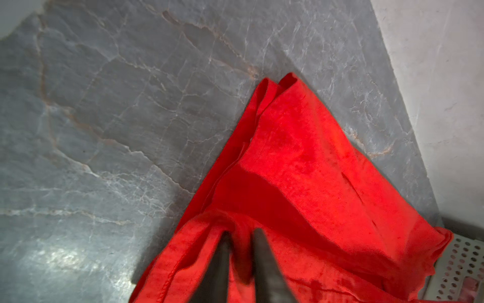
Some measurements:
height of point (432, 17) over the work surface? 35 mm
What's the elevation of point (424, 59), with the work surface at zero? 21 mm
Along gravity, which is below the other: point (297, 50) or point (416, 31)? point (297, 50)
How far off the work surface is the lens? 126 mm
